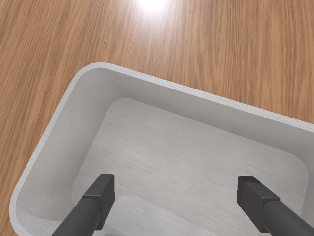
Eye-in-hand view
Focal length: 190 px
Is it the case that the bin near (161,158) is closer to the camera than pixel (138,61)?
yes
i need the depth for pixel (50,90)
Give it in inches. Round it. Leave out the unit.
7
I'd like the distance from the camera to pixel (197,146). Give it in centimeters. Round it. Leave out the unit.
13
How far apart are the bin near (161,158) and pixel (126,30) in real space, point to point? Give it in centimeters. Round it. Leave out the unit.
12
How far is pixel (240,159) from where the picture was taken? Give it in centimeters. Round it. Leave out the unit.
13
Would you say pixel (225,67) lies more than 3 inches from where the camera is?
yes
